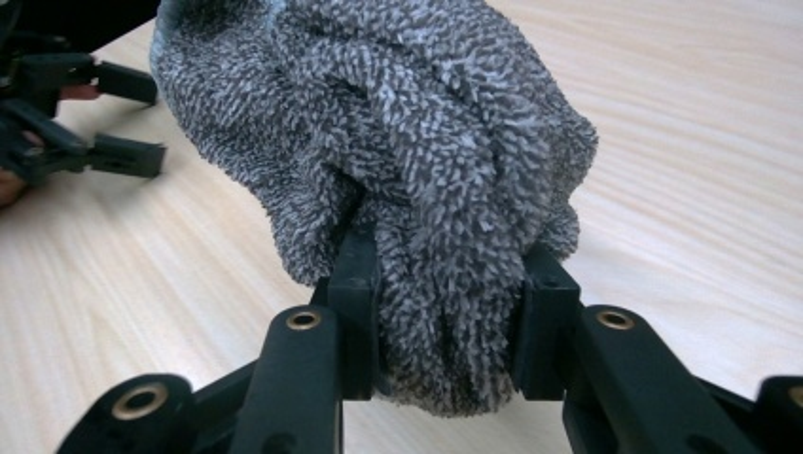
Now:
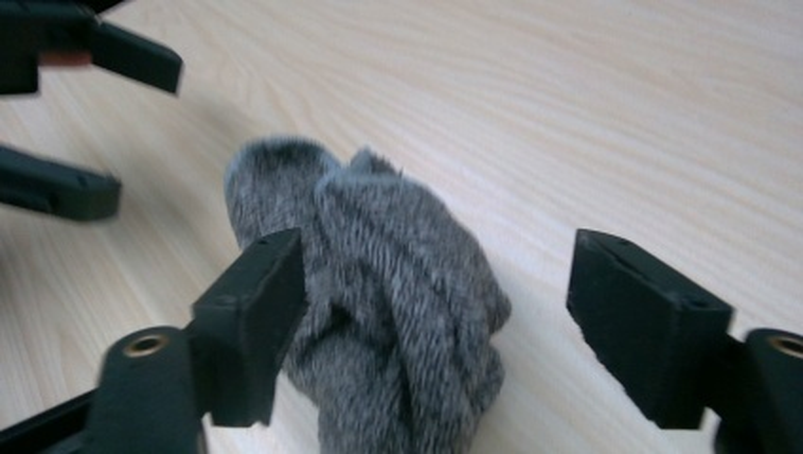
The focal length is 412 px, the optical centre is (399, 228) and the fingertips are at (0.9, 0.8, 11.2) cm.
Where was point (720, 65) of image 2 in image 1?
[724, 37]
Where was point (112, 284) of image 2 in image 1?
[137, 265]
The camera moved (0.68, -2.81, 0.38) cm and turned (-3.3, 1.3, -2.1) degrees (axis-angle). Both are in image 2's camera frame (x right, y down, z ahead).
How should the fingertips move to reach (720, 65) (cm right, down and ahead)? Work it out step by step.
Same point in image 1: (724, 37)
Lens distortion: small
Corrected for the turn = (724, 37) rotated by (3.3, -1.3, 2.1) degrees = (725, 23)
Parallax in y = 23 - 65 = -42 px
Pixels from centre = 23 - 228 = -205 px
Depth = (focal length * move down - pixels from centre * move ahead) / parallax = (412 * (-2.81) - (-205) * 0.38) / (-42) = (-1157.72 - (-77.9)) / (-42) = -1079.82 / (-42) = 25.7 cm
Right of the camera ≈ 20.2 cm
Down from the camera ≈ -10.3 cm
From the fingertips = (right, down, depth) - fingertips = (20.2, -10.3, 25.7) - (0.9, 0.8, 11.2) = (19.3, -11.1, 14.5) cm
Between the fingers? no
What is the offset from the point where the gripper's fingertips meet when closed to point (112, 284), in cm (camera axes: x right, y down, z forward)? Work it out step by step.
Same point in image 1: (137, 265)
Lens distortion: small
Corrected for the turn = (137, 265) rotated by (3.3, -1.3, 2.1) degrees = (124, 232)
Parallax in y = 232 - 284 = -52 px
Pixels from centre = 232 - 228 = 4 px
Depth = (focal length * move down - pixels from centre * move ahead) / parallax = (412 * (-2.81) - 4 * 0.38) / (-52) = (-1157.72 - 1.52) / (-52) = -1159.24 / (-52) = 22.3 cm
Right of the camera ≈ -15.7 cm
Down from the camera ≈ 3.1 cm
From the fingertips = (right, down, depth) - fingertips = (-15.7, 3.1, 22.3) - (0.9, 0.8, 11.2) = (-16.6, 2.3, 11.1) cm
Between the fingers? no
